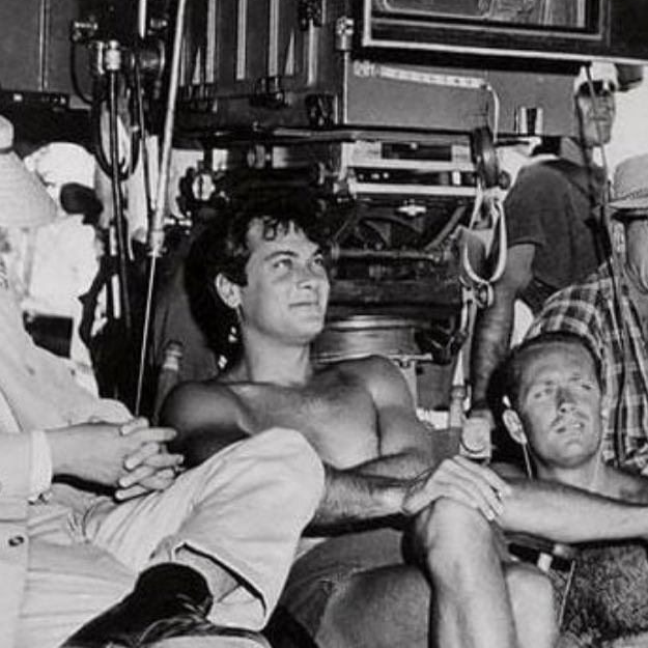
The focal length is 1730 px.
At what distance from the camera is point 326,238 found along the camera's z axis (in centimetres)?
353

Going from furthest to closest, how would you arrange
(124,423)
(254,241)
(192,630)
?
(254,241) > (124,423) > (192,630)

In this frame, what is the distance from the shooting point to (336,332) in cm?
367

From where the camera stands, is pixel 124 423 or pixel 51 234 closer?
pixel 124 423

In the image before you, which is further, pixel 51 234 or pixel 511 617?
pixel 51 234

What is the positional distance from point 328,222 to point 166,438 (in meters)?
0.83

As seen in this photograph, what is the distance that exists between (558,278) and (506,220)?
0.18 metres

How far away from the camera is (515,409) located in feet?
10.8

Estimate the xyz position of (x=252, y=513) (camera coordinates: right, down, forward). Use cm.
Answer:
(-11, 29, 270)

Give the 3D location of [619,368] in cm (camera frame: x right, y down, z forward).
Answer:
(62, 9, 363)

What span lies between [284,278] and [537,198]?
827 mm

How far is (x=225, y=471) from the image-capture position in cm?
278

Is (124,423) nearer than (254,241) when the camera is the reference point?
Yes

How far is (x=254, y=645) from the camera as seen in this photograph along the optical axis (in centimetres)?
237

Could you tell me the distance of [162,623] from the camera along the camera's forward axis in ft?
7.87

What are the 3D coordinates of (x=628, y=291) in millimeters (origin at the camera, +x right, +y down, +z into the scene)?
(652, -68, 3677)

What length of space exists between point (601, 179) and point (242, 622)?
175 centimetres

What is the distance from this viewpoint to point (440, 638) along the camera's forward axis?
279cm

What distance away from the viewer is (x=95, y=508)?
3.05 m

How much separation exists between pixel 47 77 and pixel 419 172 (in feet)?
2.84

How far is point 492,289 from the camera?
3867 millimetres

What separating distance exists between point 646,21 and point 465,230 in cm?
59

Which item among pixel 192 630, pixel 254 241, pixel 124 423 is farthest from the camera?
pixel 254 241
